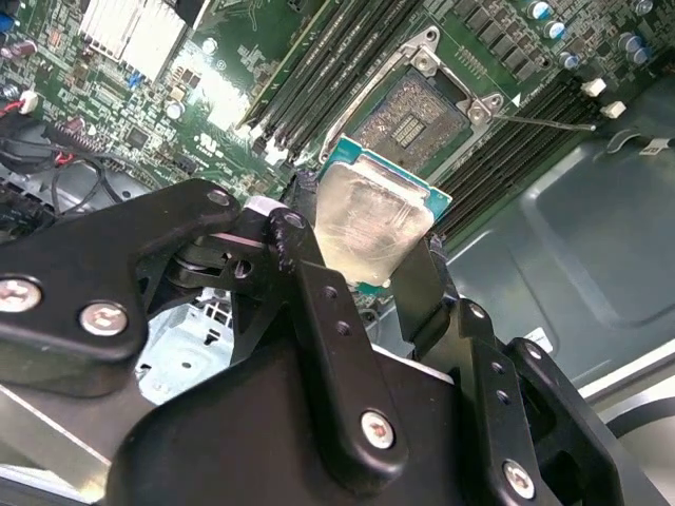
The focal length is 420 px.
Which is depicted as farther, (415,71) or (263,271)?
(415,71)

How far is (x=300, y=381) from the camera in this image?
0.07 metres

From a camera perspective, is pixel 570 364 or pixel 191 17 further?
pixel 570 364

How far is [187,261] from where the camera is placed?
100mm

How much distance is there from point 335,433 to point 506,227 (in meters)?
0.25

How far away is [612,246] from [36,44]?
0.33 m

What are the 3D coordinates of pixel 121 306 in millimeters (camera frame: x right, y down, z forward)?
(-33, 8, 64)

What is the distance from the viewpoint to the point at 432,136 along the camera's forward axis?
261 millimetres

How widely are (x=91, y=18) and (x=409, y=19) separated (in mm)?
172

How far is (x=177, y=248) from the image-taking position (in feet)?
0.29

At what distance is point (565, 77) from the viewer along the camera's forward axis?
0.24m

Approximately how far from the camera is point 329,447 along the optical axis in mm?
60

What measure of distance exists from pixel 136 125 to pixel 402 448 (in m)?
0.27

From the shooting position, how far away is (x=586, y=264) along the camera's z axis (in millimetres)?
219

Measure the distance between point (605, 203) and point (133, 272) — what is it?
0.25 metres

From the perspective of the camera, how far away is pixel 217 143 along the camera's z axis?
0.27m

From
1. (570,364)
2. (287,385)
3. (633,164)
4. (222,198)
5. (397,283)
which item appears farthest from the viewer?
(633,164)

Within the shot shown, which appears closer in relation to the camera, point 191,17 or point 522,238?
point 191,17

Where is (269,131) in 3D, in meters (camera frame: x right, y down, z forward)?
(-0.041, -0.074, 0.258)

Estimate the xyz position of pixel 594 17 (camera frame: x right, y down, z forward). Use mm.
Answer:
(140, -126, 224)

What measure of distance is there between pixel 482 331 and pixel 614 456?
3.8 cm

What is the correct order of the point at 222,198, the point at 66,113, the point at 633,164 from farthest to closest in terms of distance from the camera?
the point at 66,113 > the point at 633,164 > the point at 222,198

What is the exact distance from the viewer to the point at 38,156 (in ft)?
0.87
